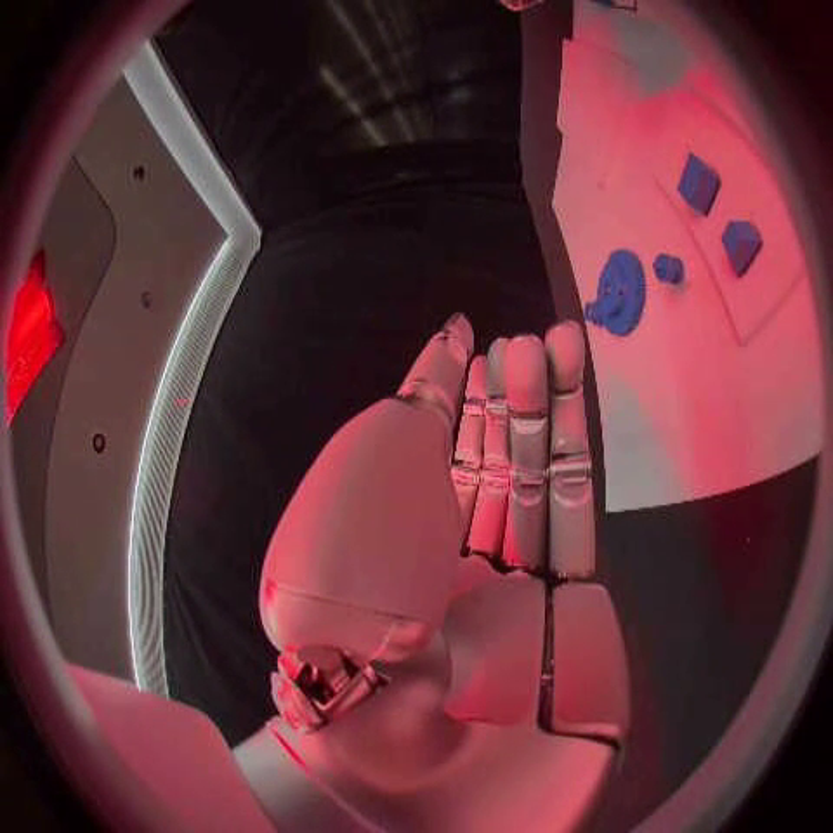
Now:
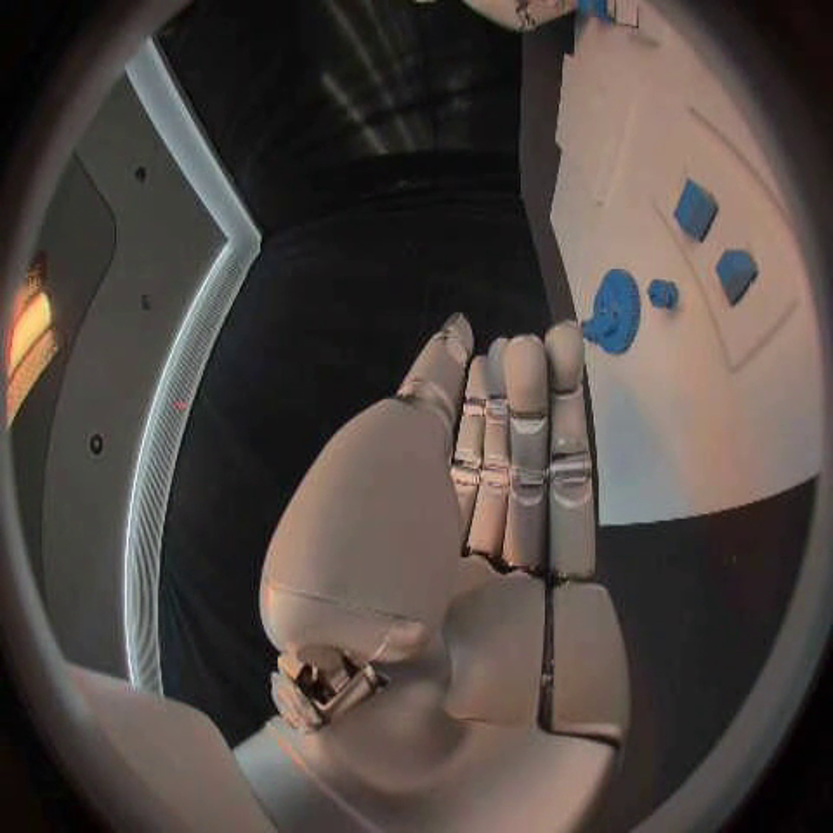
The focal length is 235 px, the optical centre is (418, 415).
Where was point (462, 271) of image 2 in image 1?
[463, 262]
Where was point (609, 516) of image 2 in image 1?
[617, 502]
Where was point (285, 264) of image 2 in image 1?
[285, 260]
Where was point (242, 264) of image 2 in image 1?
[242, 260]
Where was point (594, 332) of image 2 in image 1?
[598, 315]
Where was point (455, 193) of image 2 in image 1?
[455, 184]
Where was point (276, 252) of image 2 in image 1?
[276, 248]
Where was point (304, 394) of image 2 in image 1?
[306, 388]
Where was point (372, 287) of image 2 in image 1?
[372, 279]
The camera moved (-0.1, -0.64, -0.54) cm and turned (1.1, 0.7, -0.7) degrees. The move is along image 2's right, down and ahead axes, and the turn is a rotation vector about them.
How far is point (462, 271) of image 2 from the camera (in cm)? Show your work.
Same point in image 1: (463, 262)
Lens distortion: too large to triangulate
Estimated depth ≈ 79.1 cm
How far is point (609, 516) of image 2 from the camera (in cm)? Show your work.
Same point in image 1: (617, 502)
Lens distortion: too large to triangulate
Estimated depth ≈ 16.6 cm
